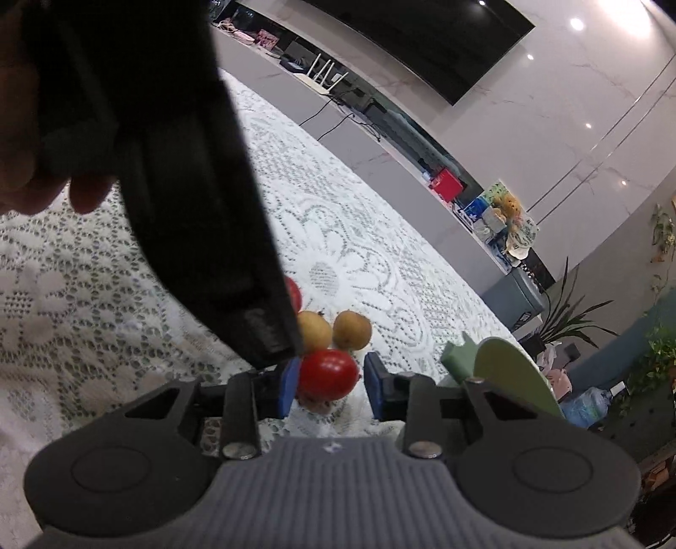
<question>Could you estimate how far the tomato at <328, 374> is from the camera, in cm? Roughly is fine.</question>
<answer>16</answer>
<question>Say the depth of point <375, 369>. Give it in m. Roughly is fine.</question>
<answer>0.12</answer>
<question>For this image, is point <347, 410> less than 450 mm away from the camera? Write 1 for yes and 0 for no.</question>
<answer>1</answer>
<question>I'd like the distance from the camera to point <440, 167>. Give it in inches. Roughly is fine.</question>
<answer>62</answer>
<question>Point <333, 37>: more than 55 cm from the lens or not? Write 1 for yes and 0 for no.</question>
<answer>1</answer>
